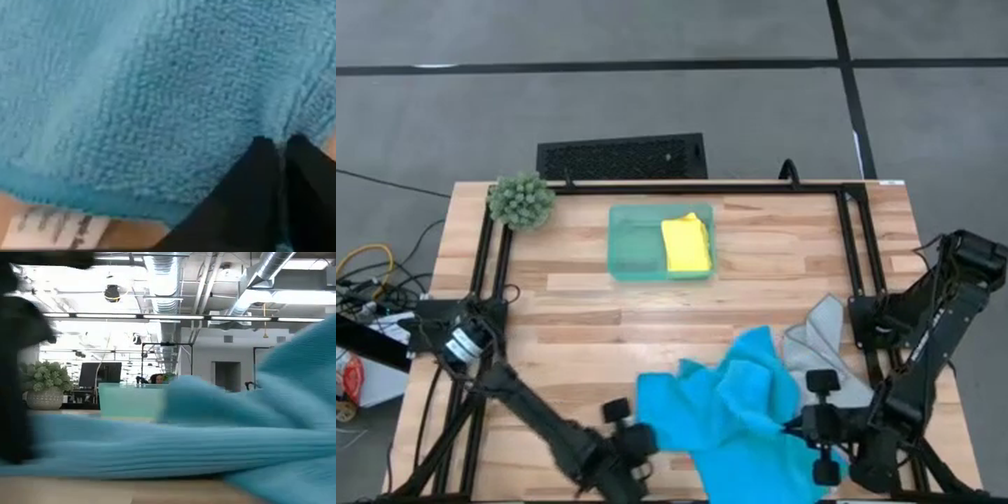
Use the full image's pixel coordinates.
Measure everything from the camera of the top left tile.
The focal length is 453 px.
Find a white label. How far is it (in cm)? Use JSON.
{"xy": [51, 230], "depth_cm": 9.8}
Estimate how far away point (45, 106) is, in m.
0.10
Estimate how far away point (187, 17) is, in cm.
9.9
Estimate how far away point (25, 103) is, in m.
0.10
